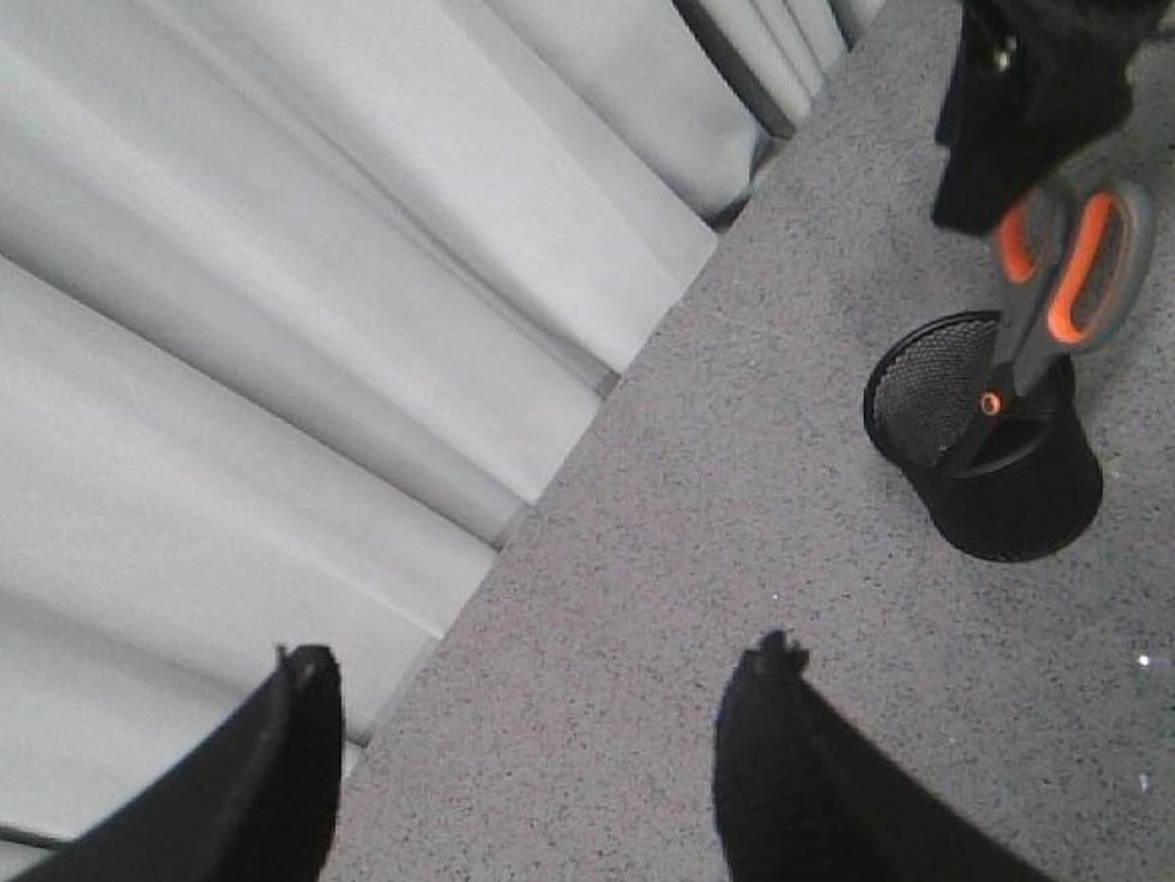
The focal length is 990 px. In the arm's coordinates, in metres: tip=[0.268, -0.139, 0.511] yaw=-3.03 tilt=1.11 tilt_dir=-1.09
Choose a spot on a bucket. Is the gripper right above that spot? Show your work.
Bucket: at (1003, 499)
Spot straight below the gripper: below the picture
Offset right in the picture ≈ 0.029 m
Offset up in the picture ≈ 0.198 m
Picture right, in the arm's axes = (cos(yaw), sin(yaw)) = (cos(-3.03), sin(-3.03)) = (-0.994, -0.111)
Picture up, in the arm's axes = (-sin(yaw), cos(yaw)) = (0.111, -0.994)
Move = offset right × picture right + offset up × picture up = 0.029 × (-0.994, -0.111) + 0.198 × (0.111, -0.994) = (-0.007, -0.200) m
New position = tip + move = (0.268, -0.139) + (-0.007, -0.200) = (0.261, -0.339) m
Length of the move = √((-0.007)² + (-0.200)²) = 0.200 m
Lined up (within 0.02 m)? 0.200 ≥ 0.02, so no
